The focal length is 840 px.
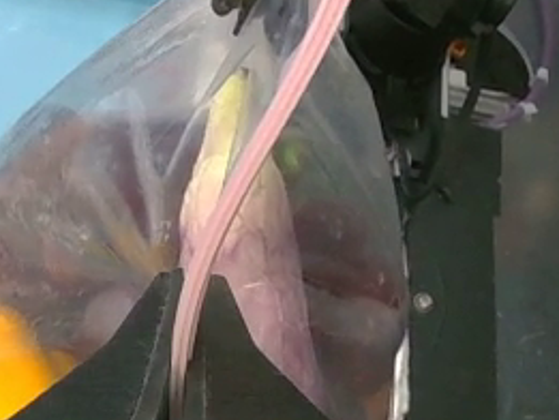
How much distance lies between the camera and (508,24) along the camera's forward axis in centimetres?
63.4

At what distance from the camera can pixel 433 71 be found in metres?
0.576

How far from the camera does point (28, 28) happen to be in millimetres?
537

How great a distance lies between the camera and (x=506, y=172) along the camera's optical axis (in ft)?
1.884

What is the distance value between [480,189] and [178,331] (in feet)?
1.557

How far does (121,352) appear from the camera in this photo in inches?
4.11

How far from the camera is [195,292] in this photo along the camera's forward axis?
0.115 meters

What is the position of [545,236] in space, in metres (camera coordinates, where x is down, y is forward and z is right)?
(0.017, 0.559, 0.173)

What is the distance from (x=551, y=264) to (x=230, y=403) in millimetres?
497

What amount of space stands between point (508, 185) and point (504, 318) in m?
0.095

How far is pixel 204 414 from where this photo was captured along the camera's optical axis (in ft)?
0.280

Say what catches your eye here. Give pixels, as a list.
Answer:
- zipper (277, 127)

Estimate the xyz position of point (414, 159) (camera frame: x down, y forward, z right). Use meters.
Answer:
(-0.033, 0.557, 0.088)

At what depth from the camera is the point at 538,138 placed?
593 millimetres
